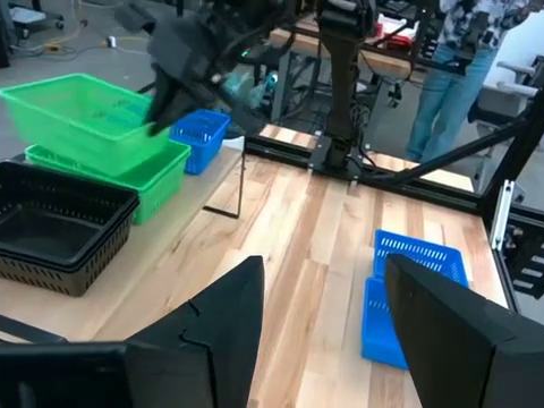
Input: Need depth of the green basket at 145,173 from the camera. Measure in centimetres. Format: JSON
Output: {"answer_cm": 44.6}
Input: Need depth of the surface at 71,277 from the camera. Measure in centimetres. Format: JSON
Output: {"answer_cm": 31.8}
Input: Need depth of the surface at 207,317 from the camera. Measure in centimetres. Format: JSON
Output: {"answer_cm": 6.8}
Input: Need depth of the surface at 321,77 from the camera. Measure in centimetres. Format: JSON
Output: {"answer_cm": 316.3}
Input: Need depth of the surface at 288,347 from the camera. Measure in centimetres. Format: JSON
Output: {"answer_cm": 50.0}
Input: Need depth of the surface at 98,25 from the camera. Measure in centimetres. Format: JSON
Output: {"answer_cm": 385.9}
